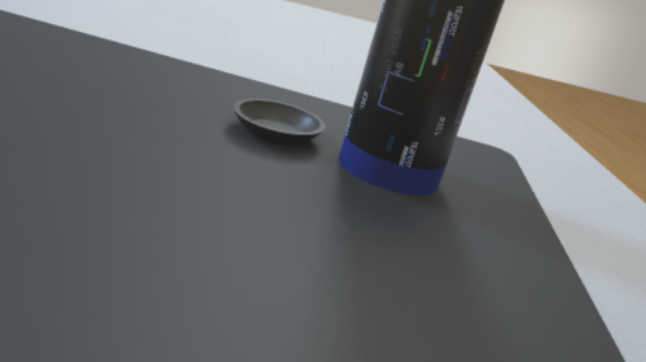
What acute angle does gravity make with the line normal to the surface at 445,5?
about 90 deg
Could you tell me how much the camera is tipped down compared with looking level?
about 23 deg
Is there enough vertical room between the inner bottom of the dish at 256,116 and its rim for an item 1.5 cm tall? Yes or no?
no
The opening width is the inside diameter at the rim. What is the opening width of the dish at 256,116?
about 4.8 cm
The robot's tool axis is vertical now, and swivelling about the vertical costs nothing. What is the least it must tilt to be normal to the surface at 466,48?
about 90 deg
